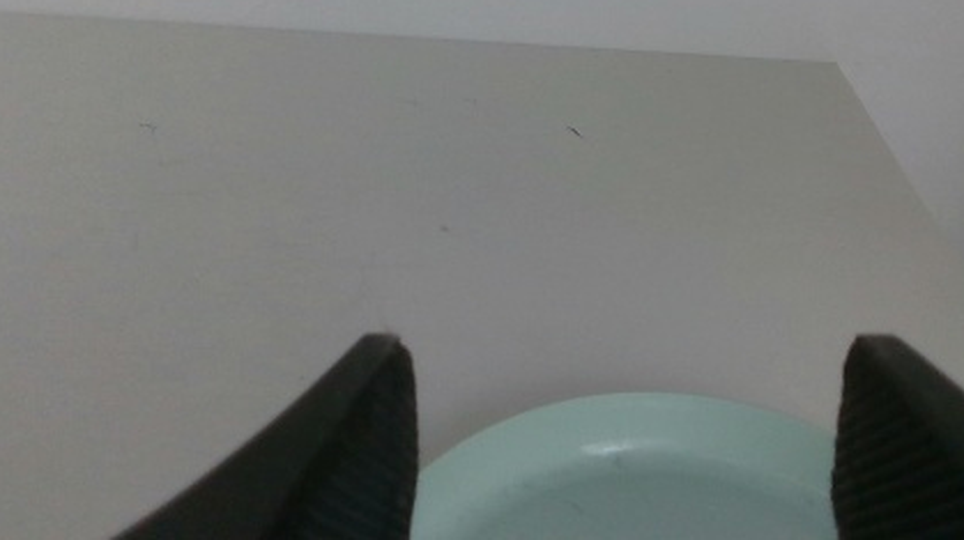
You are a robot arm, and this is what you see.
Looking down the gripper's axis, how far ahead of the tips is the mint green bowl seen at (622,467)? A rough figure will do. Say it as you would aloud. one hundred seventy-three millimetres
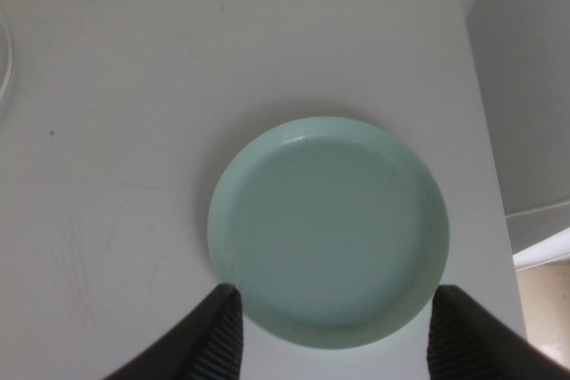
Looking down the gripper's axis, how far ahead of the tips is the pale mint green bowl seen at (328,232)? A rough figure will do. Say it as you would aloud. two hundred forty millimetres
